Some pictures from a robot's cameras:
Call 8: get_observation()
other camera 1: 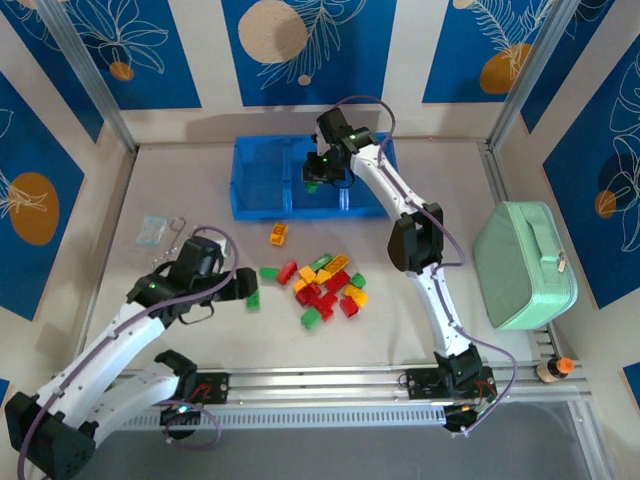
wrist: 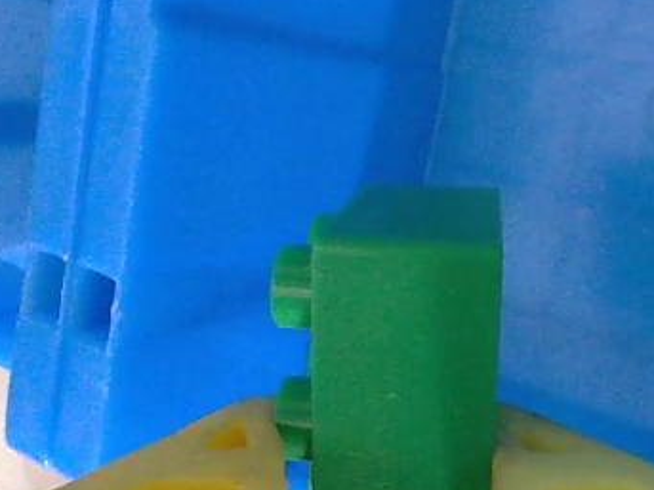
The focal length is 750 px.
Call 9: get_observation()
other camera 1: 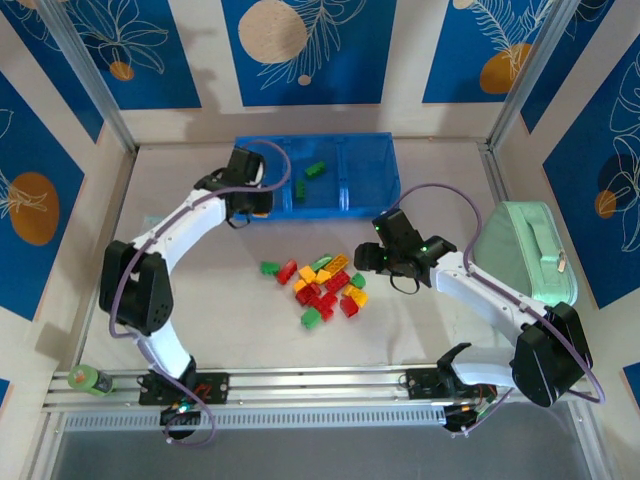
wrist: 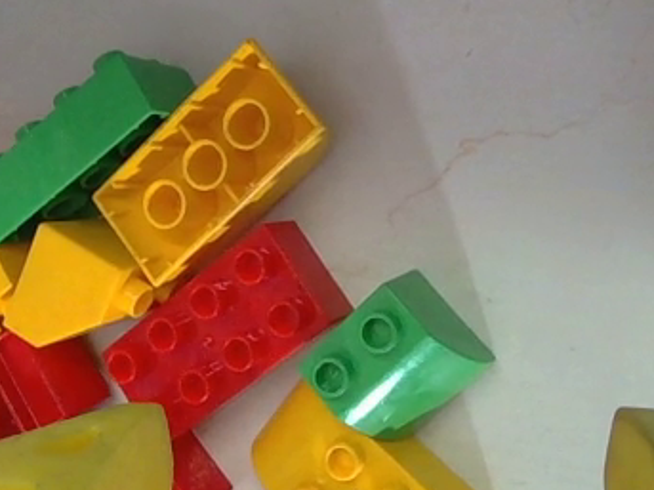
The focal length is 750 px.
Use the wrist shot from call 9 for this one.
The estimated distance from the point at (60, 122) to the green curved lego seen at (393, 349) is 106 millimetres.
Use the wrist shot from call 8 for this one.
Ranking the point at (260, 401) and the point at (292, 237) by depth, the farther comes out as the point at (292, 237).
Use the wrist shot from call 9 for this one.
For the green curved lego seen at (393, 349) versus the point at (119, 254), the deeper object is the point at (119, 254).
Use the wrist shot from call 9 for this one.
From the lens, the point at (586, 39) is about 178 millimetres away.
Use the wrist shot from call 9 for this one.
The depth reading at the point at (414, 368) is 175 millimetres.
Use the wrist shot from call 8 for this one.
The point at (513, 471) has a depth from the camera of 75 millimetres.
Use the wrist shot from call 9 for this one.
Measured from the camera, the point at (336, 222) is 207 millimetres away.
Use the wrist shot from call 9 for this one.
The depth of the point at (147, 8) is 224 millimetres.
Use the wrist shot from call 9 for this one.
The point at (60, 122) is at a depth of 201 millimetres.
